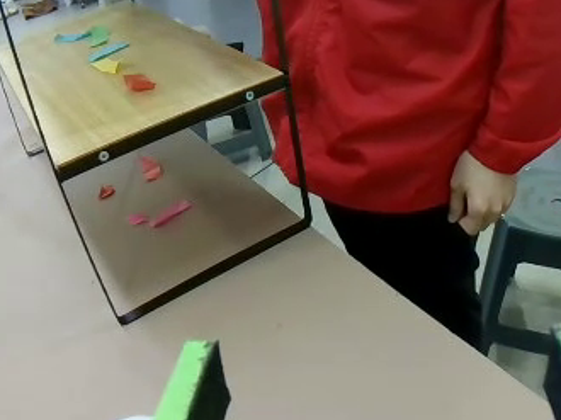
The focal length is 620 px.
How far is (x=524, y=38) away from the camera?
50.8cm

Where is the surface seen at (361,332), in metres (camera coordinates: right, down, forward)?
(0.063, 0.098, 0.479)

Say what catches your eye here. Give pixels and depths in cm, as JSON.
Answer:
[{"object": "shelf", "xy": [140, 80], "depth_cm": 53.8}, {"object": "dark stool", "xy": [546, 216], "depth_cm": 123.3}]

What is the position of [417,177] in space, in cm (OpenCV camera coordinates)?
(14.8, -3.5, 65.4)

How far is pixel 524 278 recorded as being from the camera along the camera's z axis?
157.8 centimetres

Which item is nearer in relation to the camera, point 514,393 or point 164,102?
point 514,393

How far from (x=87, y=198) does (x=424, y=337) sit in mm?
432

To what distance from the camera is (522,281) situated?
156.2 cm

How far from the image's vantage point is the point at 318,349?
470mm

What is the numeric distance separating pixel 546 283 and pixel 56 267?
1.339 meters

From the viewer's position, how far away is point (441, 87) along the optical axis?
57.4 cm

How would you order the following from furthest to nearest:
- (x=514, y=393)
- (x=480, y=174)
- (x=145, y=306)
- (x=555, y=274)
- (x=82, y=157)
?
(x=555, y=274), (x=480, y=174), (x=145, y=306), (x=82, y=157), (x=514, y=393)

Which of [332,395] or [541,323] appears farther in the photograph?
[541,323]

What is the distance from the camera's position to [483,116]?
1.956 ft

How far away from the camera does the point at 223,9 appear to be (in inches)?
149.68

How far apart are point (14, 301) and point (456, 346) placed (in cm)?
41.6

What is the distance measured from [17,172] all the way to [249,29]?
2772 millimetres

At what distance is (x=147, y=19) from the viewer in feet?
2.276
